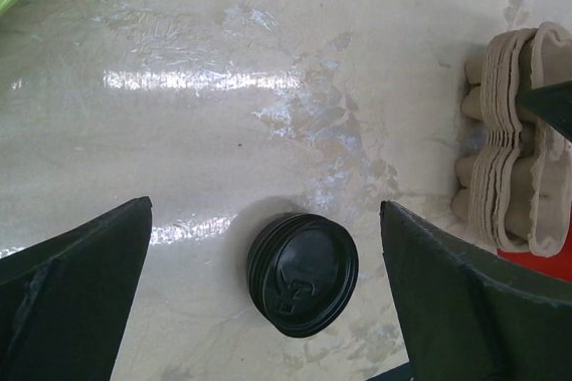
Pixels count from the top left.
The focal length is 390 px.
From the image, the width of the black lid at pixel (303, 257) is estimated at 9 cm.
